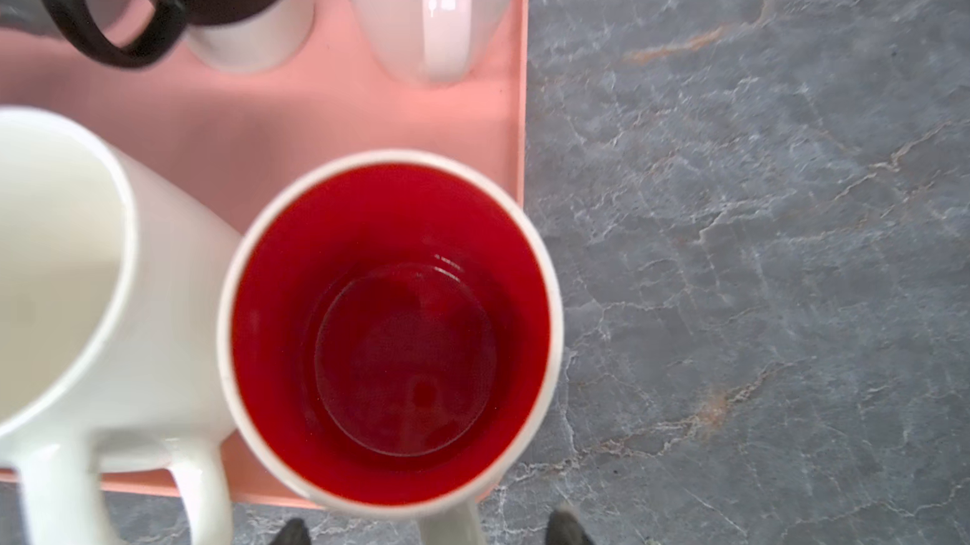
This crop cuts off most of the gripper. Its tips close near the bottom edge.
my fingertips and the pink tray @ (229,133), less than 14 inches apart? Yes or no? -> Yes.
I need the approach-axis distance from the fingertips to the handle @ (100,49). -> 4.1 inches.
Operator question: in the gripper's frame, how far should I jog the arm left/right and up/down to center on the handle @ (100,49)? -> Left 4.3 inches; up 3.7 inches.
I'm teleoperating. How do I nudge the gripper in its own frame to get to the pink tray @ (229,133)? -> Left 3.7 inches; up 2.5 inches; forward 6.2 inches.
